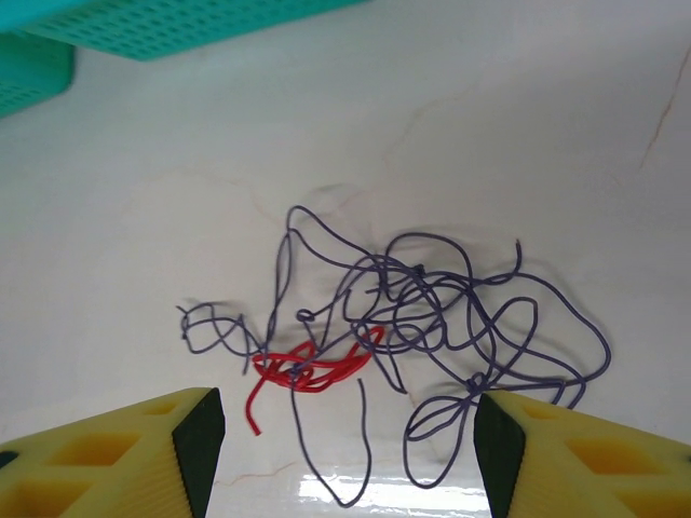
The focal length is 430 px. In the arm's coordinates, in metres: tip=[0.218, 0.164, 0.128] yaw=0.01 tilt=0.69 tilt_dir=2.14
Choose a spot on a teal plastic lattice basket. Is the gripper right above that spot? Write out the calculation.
Teal plastic lattice basket: at (140, 29)
Going straight down, the gripper lands at: (449, 353)
Gap right in the picture ≈ -0.162 m
Gap up in the picture ≈ 0.181 m
Picture right, in the arm's axes = (cos(yaw), sin(yaw)) = (cos(0.01), sin(0.01)) = (1.000, 0.010)
Picture up, in the arm's axes = (-sin(yaw), cos(yaw)) = (-0.010, 1.000)
Move = gap right × picture right + gap up × picture up = -0.162 × (1.000, 0.010) + 0.181 × (-0.010, 1.000) = (-0.164, 0.179) m
Goal = tip + move = (0.218, 0.164) + (-0.164, 0.179) = (0.054, 0.343) m
Distance to move = √((-0.164)² + 0.179²) = 0.243 m
Lined up (within 0.02 m)? 0.243 ≥ 0.02, so no
